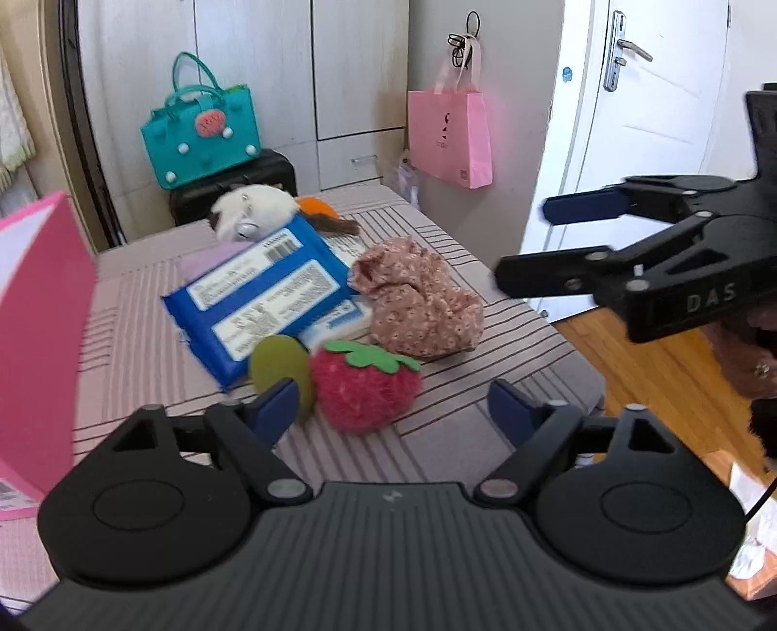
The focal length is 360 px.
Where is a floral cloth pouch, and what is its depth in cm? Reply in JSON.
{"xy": [418, 301], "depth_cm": 24.6}
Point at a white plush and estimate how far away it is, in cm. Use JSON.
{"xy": [253, 209], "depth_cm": 30.3}
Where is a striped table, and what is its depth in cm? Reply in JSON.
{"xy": [437, 437], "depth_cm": 21.0}
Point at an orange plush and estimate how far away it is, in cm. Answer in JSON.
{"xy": [316, 207], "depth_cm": 35.7}
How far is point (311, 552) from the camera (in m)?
0.042
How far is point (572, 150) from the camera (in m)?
0.758
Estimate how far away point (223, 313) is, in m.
0.232
